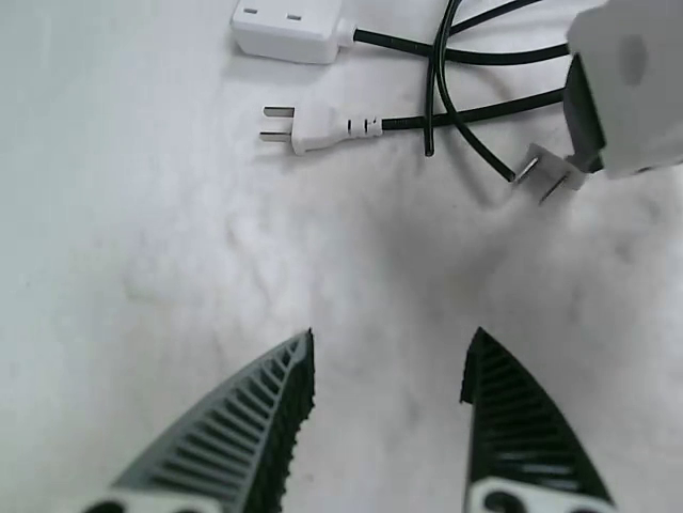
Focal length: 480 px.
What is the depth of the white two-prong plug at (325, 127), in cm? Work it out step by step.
Actual size ≈ 5.6 cm
Endpoints: (260, 132), (381, 123)
Apparent size = √((381 - 260)² + (132 - 123)²) = 121 px
Depth = focal length · actual size / apparent size = 480 · 5.6 / 121 = 22.2 cm
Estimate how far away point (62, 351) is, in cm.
20.9
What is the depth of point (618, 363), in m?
0.161
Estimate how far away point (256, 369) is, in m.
0.109
